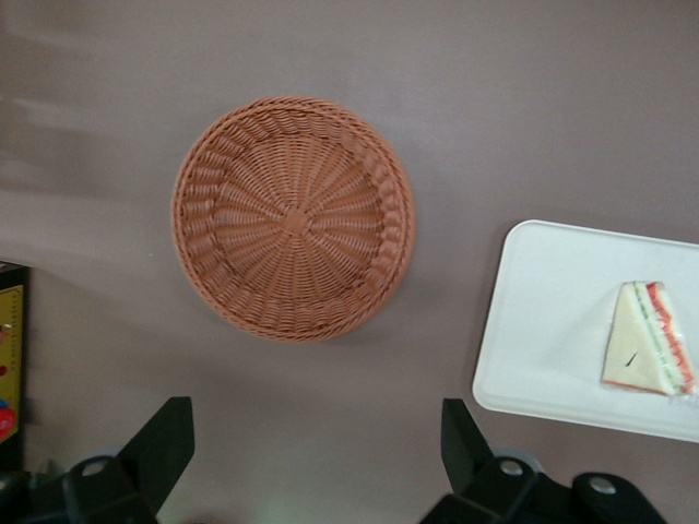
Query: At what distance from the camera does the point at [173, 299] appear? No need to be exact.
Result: 23in
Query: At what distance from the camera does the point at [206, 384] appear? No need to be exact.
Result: 24in
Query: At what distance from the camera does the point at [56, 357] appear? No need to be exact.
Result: 24in
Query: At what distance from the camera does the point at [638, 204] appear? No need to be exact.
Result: 21in
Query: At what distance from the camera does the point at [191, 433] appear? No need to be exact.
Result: 6in
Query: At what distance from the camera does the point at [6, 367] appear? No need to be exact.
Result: 23in
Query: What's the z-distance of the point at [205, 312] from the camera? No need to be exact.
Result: 23in
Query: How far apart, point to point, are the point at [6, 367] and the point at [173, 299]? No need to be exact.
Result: 10in
